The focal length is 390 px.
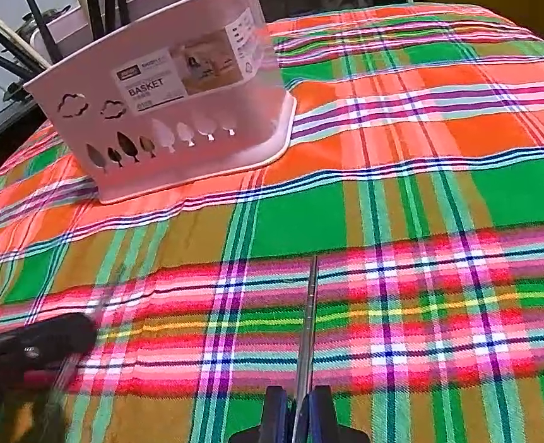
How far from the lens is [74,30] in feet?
0.828

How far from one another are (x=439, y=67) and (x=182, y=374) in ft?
0.904

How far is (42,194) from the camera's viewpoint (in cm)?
32.6

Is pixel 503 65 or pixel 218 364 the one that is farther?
pixel 503 65

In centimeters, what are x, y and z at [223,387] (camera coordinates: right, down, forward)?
(-1.8, 6.0, 13.3)

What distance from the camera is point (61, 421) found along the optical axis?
0.466 feet

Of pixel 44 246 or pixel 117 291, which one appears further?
pixel 44 246

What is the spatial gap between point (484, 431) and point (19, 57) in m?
0.328

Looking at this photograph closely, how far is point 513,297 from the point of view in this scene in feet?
0.395

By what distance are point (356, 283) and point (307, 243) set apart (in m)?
0.033

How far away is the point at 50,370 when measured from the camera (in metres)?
0.167

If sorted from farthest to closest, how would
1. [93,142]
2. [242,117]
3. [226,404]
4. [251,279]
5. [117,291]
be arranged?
[93,142] > [242,117] > [117,291] > [251,279] > [226,404]

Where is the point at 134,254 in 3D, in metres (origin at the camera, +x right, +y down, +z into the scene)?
(-0.078, 0.016, 0.210)

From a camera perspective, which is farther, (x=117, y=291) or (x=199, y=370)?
(x=117, y=291)

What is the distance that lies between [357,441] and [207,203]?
0.162 m

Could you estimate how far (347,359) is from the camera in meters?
0.126

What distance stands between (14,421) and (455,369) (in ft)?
0.678

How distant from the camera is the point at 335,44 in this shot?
353 millimetres

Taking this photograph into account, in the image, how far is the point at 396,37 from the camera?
1.093ft

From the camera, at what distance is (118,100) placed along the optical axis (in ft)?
0.706

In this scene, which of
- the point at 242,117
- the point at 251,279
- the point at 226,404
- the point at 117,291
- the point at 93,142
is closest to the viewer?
the point at 226,404

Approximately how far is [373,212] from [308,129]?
9.5 cm

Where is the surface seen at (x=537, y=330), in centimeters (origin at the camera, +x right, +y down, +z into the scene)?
(9.3, 3.4, 10.9)
